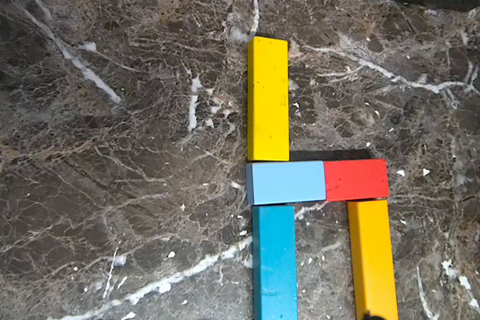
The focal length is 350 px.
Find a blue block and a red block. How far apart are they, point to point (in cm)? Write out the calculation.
Blue block: at (274, 219), depth ~ 25.9 cm
Red block: at (354, 178), depth ~ 28.4 cm
Difference in the image plane ~ 7.2 cm
Depth difference = 28.4 - 25.9 = 2.5 cm
Straight-line distance = sqrt(difference in the image plane**2 + depth difference**2) = sqrt(7.2**2 + 2.5**2) = 7.6 cm
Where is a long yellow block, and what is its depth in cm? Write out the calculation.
Location: (368, 213)
Edge pixels: (352, 264), (392, 261)
Size in pixels = sqrt((392 - 352)**2 + (264 - 261)**2) = 40 px
Real size ~ 3.3 cm
Distance = focal length * real size / size in pixels = 350 * 3.3 / 40 = 28.9 cm
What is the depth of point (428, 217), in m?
0.319
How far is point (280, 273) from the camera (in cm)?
25.5
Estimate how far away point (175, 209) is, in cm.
25.3
